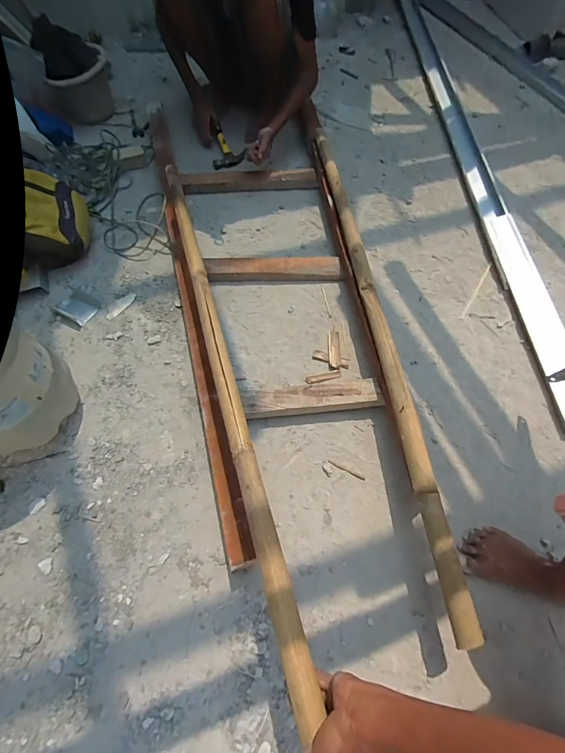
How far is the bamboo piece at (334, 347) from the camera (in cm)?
90.4
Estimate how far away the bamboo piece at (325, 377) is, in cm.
86.8
